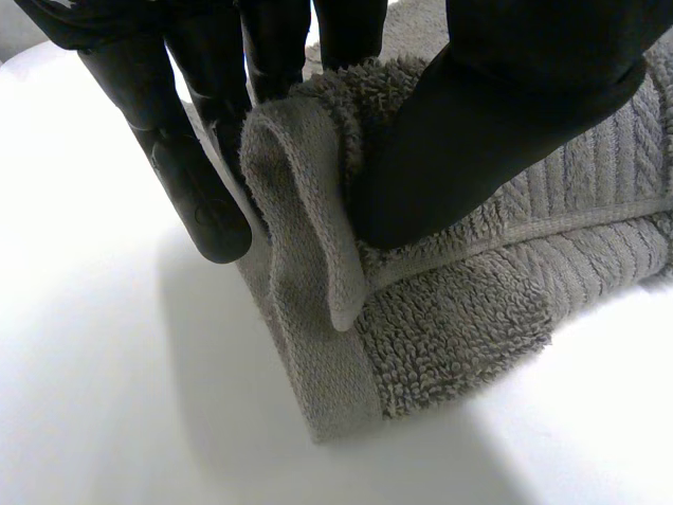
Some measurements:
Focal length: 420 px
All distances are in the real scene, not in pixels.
Query: Measure the straight-line distance from pixel (48,87) to pixel (15,43). Tell me briefly.
Result: Just about 24.6 centimeters.
Query: Tell me which of pixel (56,54) and pixel (52,85) is more distant from the lens. Tell me briefly.
Result: pixel (56,54)
Query: How far away from the viewer does pixel (15,43) sit? Tell me briefly.
Result: Approximately 56.9 centimeters.
Query: In this picture, how far from the camera is pixel (48,87)? Tell me briefly.
Result: Roughly 41.7 centimeters from the viewpoint.
